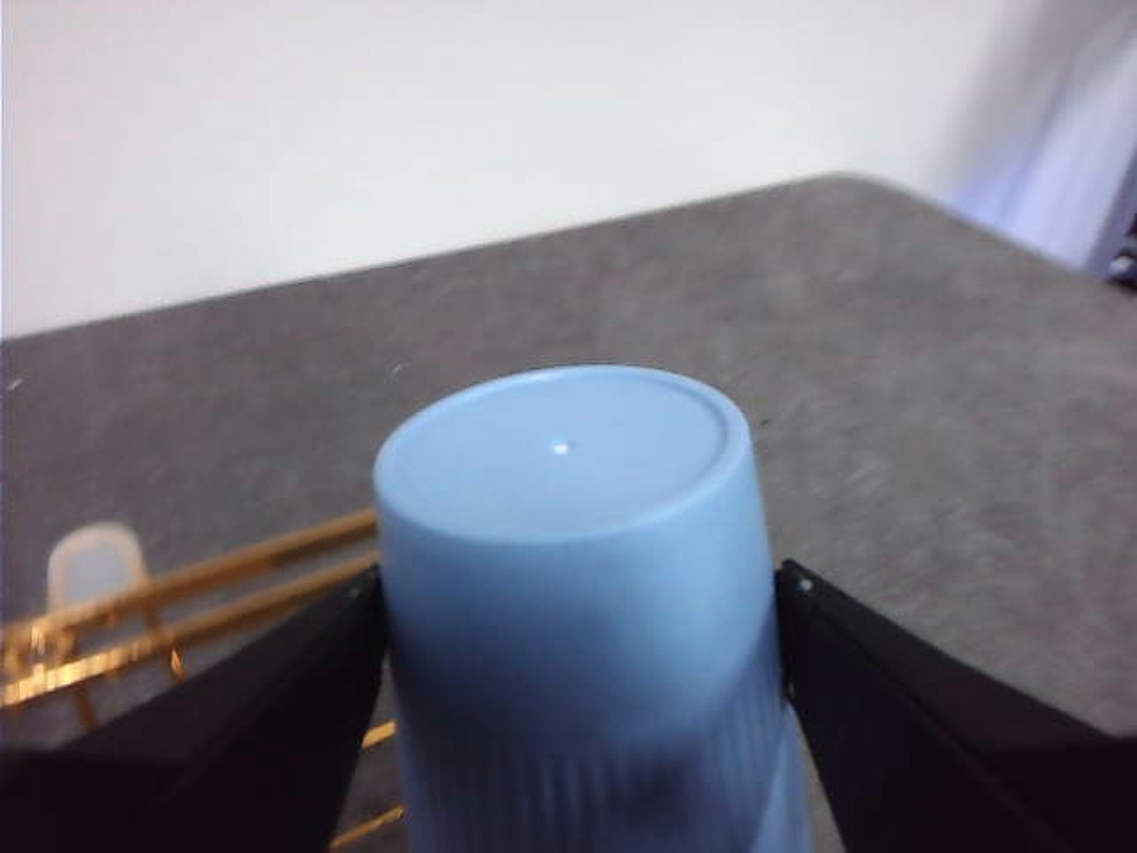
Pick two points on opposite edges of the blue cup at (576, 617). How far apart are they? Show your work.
Actual span ≈ 5.5 cm
Edges: (390, 634), (772, 601)
Span in pixels = √((772 - 390)² + (634 - 601)²) = 383 px
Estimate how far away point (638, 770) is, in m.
0.104
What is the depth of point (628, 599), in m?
0.099
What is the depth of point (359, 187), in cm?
57.3
